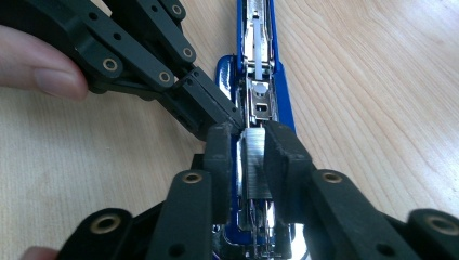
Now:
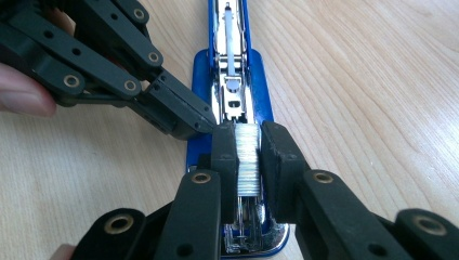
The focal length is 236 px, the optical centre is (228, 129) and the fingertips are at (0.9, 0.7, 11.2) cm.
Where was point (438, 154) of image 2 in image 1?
[456, 175]
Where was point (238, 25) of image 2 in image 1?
[266, 33]
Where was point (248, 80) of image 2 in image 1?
[273, 87]
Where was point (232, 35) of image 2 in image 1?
[259, 42]
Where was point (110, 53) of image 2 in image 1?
[145, 45]
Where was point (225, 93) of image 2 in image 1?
[252, 97]
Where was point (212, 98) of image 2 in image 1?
[236, 101]
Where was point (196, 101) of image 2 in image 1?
[225, 101]
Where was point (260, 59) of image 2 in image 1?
[282, 68]
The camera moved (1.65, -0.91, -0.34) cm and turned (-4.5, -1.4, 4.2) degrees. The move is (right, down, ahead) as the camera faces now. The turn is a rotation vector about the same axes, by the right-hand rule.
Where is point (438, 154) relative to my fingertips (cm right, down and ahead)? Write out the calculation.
Same point in image 1: (456, 175)
Lens distortion: small
Without the rotation = (456, 175) rotated by (4.5, 1.4, -4.2) degrees = (467, 140)
Disparity in x = 467 - 438 = 29 px
Pixels from centre = 467 - 228 = 239 px
Depth = (focal length * move right - pixels from centre * move ahead) / disparity = (236 * 1.65 - 239 * (-0.34)) / 29 = (389.4 - (-81.26)) / 29 = 470.66 / 29 = 16.2 cm
Right of the camera: about 14.6 cm
Down from the camera: about 1.7 cm
From the fingertips = (right, down, depth) - fingertips = (14.6, 1.7, 16.2) - (0.9, 0.7, 11.2) = (13.7, 1.0, 5.0) cm
Between the fingers? no
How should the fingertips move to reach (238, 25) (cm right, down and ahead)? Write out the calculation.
Same point in image 1: (266, 33)
Lens distortion: small
Without the rotation = (266, 33) rotated by (4.5, 1.4, -4.2) degrees = (265, 7)
Disparity in x = 265 - 238 = 27 px
Pixels from centre = 265 - 228 = 37 px
Depth = (focal length * move right - pixels from centre * move ahead) / disparity = (236 * 1.65 - 37 * (-0.34)) / 27 = (389.4 - (-12.58)) / 27 = 401.98 / 27 = 14.9 cm
Right of the camera = (x - centre x) * depth / focal length = (238 - 228) * 14.9 / 236 = 0.6 cm
Down from the camera = (y - centre y) * depth / focal length = (25 - 129) * 14.9 / 236 = -6.6 cm
From the fingertips = (right, down, depth) - fingertips = (0.6, -6.6, 14.9) - (0.9, 0.7, 11.2) = (-0.3, -7.3, 3.7) cm
Between the fingers? no
